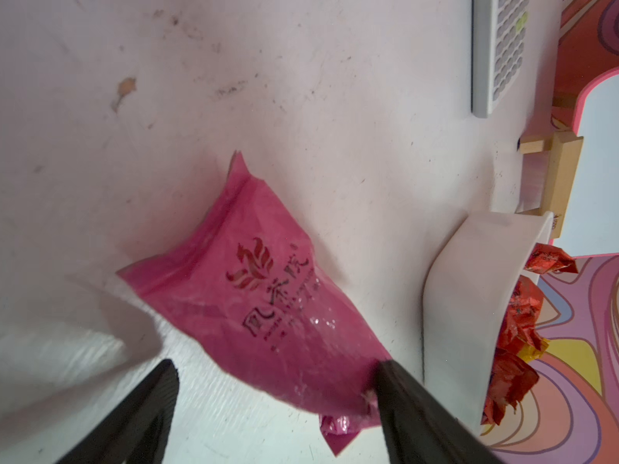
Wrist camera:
> If someone blew on the calculator at (500,16) from the side facing away from the middle of the photo, which way would it drift in the image, right or left?
(a) right
(b) left
(b)
> From the camera's view, to catch the calculator at (500,16) before it topples sideways into the pink sachet at (240,287), put the support on its right or left side?
(a) left
(b) right
(a)
> If a photographer sorted just the pink sachet at (240,287) and the calculator at (500,16) into near and far layers, would the pink sachet at (240,287) go in the foreground or the background?
(a) the background
(b) the foreground
(b)
